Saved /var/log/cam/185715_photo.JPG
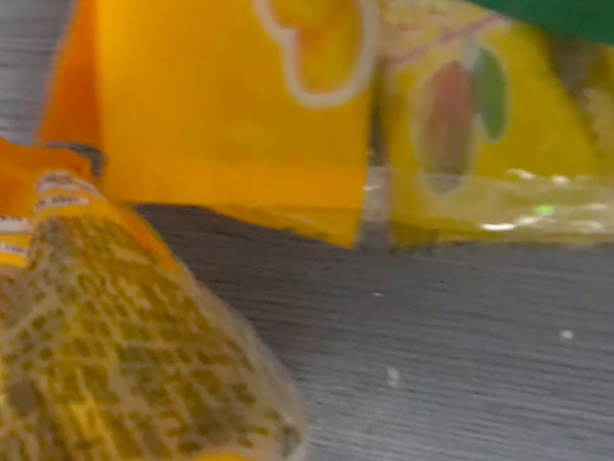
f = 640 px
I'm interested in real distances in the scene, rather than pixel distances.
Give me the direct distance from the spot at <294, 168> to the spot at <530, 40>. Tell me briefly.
About 41 mm apart.
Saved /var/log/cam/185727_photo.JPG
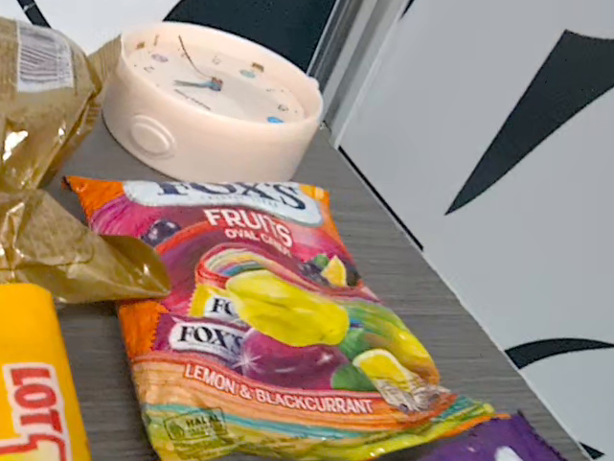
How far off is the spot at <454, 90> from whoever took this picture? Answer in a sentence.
It's 477 mm away.
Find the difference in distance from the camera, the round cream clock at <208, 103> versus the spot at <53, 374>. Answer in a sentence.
My estimate is 240 mm.
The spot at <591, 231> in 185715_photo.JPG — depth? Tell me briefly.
Depth: 136 mm.
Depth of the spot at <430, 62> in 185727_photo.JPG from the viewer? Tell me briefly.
Roughly 496 mm.
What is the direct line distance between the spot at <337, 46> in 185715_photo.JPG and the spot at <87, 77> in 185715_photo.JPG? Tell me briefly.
roughly 47 mm
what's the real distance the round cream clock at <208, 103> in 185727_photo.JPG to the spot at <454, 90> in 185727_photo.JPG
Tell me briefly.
Looks like 176 mm.
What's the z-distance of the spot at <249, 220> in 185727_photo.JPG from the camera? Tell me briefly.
Somewhere near 274 mm.
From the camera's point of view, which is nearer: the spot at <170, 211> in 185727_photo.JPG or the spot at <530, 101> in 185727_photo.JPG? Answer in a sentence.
The spot at <170, 211> in 185727_photo.JPG is closest.
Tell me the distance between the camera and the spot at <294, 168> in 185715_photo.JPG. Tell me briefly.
134 mm or so.
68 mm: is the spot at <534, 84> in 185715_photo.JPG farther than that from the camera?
yes
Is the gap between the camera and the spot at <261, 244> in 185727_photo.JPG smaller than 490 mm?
yes
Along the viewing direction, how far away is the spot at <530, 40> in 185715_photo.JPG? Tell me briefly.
Looks like 129 mm.
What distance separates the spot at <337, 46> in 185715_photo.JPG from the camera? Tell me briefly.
Depth: 131 mm.
